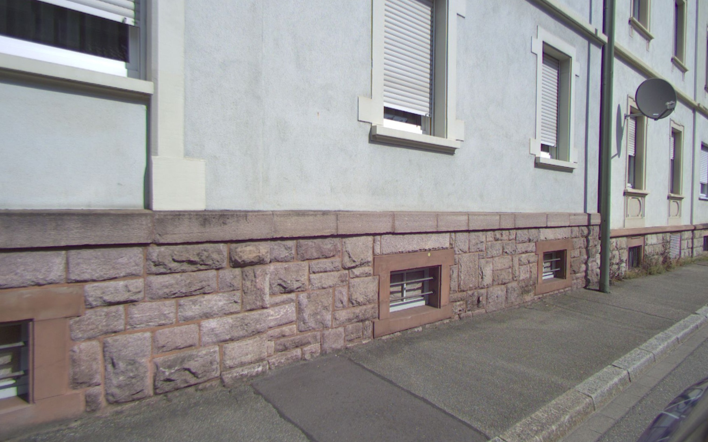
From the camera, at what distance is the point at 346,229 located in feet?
12.2

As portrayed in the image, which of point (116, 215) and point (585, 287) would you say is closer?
point (116, 215)

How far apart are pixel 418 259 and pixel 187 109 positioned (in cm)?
273

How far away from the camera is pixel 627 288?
24.5 feet

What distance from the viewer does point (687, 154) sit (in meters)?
11.8

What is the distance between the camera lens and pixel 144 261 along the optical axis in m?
2.63

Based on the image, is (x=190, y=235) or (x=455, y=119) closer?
(x=190, y=235)

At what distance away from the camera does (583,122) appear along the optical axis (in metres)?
7.15

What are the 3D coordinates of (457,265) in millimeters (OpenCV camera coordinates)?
(1259, 515, 4923)

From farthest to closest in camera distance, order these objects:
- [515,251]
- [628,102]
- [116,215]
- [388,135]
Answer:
1. [628,102]
2. [515,251]
3. [388,135]
4. [116,215]

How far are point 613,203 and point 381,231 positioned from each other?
6.47 meters

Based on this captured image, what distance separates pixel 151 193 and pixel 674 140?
12.9 meters

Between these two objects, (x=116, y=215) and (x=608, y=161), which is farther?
(x=608, y=161)

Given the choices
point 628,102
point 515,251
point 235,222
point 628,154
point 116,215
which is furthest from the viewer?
point 628,154

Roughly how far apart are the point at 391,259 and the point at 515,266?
2456 millimetres

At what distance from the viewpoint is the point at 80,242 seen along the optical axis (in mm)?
2386

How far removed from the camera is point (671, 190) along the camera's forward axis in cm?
1078

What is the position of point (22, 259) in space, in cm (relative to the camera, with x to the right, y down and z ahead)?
(-185, 21, 224)

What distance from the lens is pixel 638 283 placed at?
7962 mm

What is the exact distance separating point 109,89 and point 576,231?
701cm

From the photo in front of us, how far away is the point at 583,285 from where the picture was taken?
7.18 m

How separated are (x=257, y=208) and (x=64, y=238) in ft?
4.23

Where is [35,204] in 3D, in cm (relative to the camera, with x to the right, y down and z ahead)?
(-190, -9, 238)
